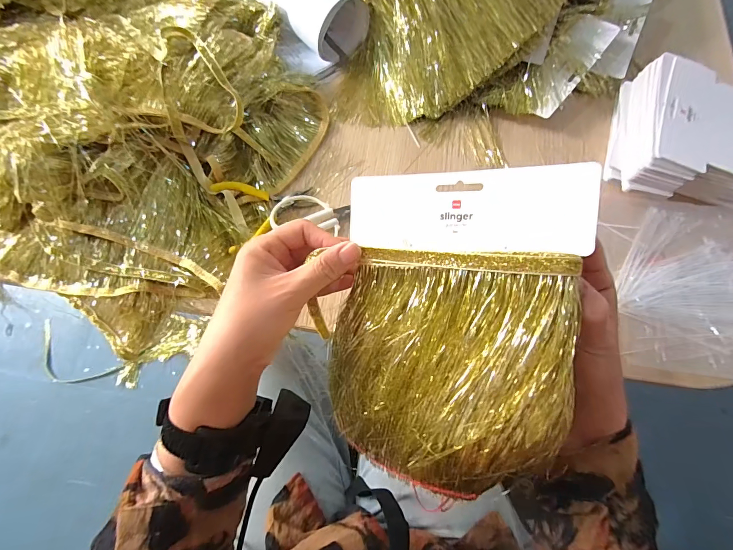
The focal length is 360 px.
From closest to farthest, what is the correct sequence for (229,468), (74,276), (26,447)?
(229,468)
(74,276)
(26,447)

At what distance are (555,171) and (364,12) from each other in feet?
1.353

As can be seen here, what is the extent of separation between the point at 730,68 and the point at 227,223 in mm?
754

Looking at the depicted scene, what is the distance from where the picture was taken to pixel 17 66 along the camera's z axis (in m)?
0.404

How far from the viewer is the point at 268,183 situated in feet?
1.412

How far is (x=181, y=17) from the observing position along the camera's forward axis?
1.496 ft

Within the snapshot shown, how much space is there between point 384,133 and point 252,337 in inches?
13.27

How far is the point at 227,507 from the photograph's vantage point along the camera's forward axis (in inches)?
10.81

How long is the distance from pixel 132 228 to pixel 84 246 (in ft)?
0.160

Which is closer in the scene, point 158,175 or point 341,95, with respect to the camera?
point 158,175

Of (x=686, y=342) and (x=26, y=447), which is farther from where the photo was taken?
(x=26, y=447)

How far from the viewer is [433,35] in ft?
1.472

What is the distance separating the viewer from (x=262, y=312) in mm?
240

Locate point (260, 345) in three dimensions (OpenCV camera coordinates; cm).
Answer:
(-7.4, 4.9, 24.8)

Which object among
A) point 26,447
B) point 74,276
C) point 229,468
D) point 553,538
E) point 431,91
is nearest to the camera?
point 229,468

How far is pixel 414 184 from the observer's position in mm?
262

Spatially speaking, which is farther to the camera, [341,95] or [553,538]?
[341,95]

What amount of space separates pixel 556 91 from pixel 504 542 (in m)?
0.589

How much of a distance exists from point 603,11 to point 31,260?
30.03 inches

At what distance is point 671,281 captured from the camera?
41.1cm

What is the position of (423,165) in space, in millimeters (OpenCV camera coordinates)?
(73, -140, 454)

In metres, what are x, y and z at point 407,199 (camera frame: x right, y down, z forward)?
(0.031, -0.056, 0.265)

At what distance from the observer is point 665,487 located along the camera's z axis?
4.598ft
